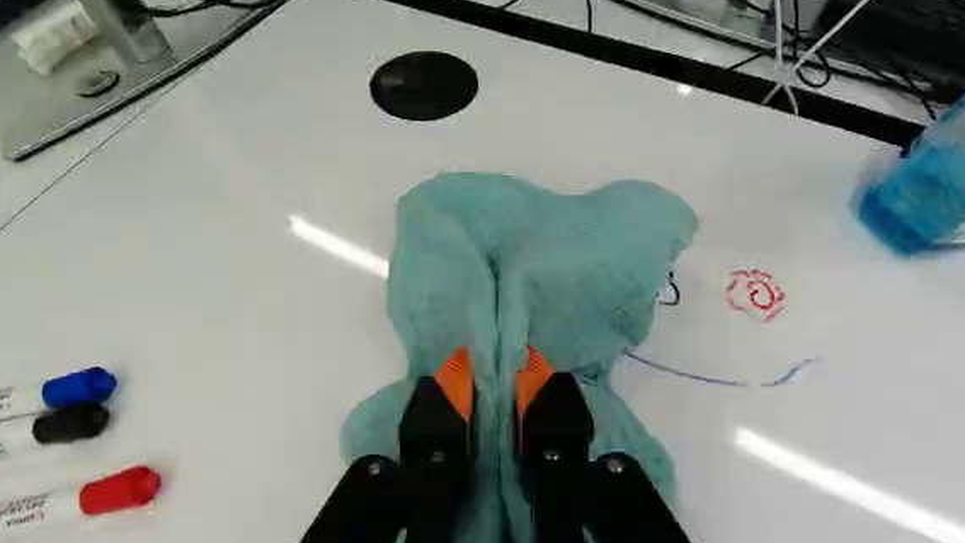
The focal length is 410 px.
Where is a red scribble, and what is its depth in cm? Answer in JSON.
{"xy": [756, 293], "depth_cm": 24.7}
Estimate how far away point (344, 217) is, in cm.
27.3
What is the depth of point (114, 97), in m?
0.393
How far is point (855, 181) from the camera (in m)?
0.289
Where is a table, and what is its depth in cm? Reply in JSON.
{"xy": [252, 327], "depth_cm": 23.5}
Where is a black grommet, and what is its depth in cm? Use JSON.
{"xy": [424, 87], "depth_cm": 33.5}
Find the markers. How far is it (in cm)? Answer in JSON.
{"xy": [39, 513], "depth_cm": 17.4}
